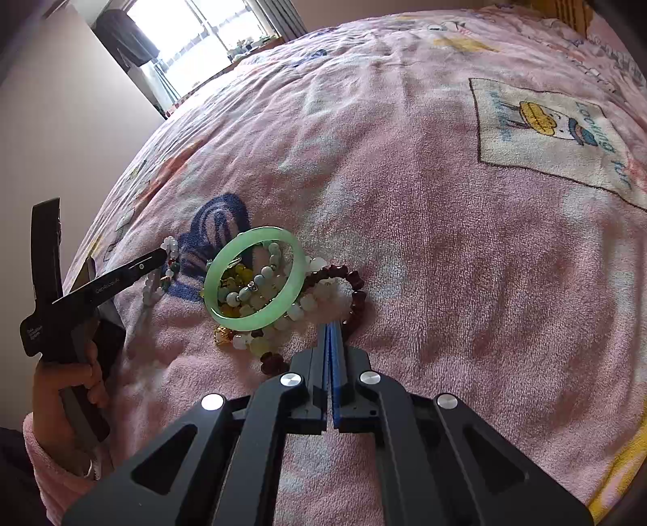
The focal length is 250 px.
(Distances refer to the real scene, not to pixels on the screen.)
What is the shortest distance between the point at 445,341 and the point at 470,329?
1.3cm

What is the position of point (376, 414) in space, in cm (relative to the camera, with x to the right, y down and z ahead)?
(1.6, 4.6, 6.6)

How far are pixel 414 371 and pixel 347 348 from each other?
34 mm

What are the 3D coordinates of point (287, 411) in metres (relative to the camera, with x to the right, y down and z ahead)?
(-0.012, 0.046, 0.069)

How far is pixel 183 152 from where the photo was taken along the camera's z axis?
356 mm

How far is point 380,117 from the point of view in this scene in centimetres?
18.2

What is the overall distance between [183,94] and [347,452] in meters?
3.314

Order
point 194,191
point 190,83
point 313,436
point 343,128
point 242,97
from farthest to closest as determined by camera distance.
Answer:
1. point 190,83
2. point 242,97
3. point 194,191
4. point 343,128
5. point 313,436

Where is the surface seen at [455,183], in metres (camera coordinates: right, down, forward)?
(0.075, -0.048, 0.125)

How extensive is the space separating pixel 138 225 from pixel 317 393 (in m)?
0.362

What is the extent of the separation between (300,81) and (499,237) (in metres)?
0.410

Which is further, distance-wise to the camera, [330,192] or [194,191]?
[194,191]

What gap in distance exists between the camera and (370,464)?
85 millimetres

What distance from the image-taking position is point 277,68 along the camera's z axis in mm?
481

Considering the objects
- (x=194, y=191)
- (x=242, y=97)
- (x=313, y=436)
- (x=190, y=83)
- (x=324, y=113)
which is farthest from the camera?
(x=190, y=83)

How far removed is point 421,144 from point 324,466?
0.199 m

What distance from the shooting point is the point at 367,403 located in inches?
2.80

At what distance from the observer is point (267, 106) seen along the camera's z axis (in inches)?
12.62

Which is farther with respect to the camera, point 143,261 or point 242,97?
point 242,97

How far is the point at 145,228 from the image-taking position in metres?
0.268

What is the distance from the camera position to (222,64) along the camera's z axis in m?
1.774

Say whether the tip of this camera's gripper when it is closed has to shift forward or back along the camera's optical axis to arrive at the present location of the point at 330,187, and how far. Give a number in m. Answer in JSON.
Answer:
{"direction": "forward", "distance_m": 0.038}

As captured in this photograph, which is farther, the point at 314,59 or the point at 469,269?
the point at 314,59

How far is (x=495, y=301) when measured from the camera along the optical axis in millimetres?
95

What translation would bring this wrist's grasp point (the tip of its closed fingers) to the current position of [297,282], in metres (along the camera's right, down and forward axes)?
(-0.017, -0.028, 0.007)

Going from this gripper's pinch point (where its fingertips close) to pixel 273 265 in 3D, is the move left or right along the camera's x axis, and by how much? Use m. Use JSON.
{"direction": "left", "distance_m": 0.035}

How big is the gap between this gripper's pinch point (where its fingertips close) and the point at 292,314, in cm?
2.4
